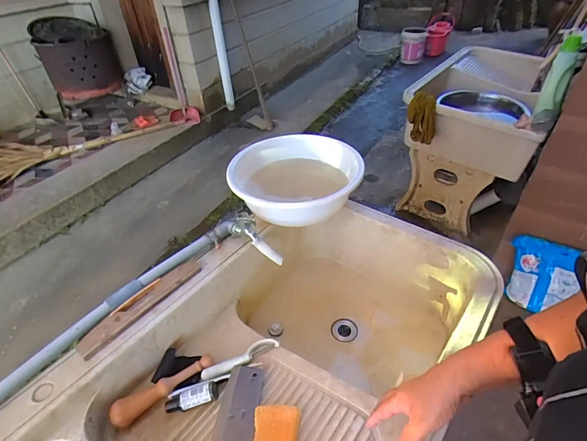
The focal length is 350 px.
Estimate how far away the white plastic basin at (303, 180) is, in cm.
89.7
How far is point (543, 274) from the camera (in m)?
1.393
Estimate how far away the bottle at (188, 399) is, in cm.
63.3
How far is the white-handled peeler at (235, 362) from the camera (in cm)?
69.4
